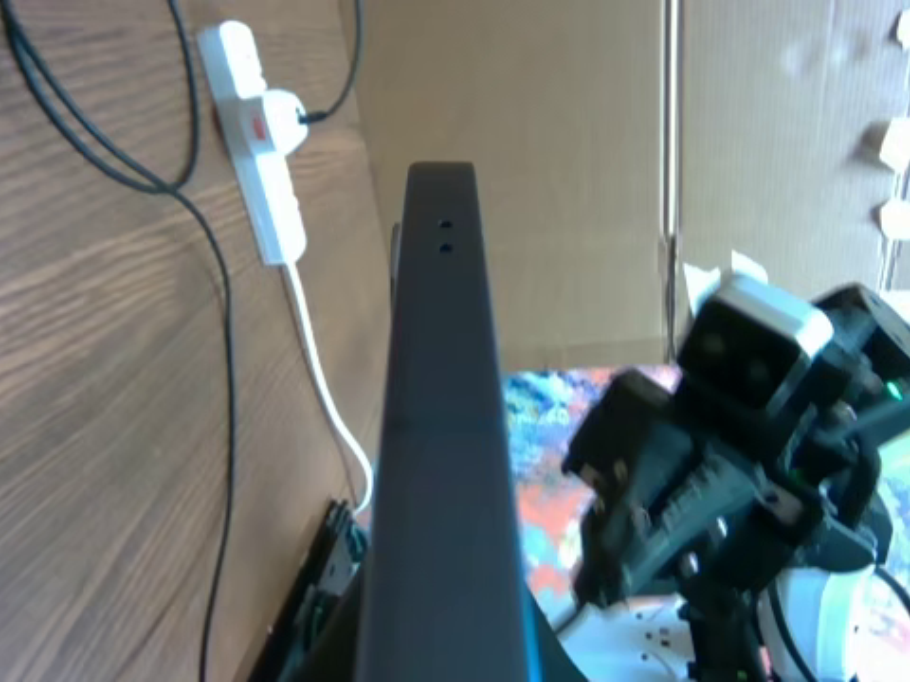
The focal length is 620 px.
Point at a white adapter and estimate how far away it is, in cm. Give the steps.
Location: (260, 112)
Edges: (230, 151), (306, 128)
Apparent size = sqrt((306 - 230)**2 + (151 - 128)**2) = 79 px
Actual size ~ 6.8 cm
Distance = focal length * actual size / apparent size = 620 * 6.8 / 79 = 53.4 cm
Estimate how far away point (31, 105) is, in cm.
33.3
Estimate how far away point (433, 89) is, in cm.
88.1
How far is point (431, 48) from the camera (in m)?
0.86
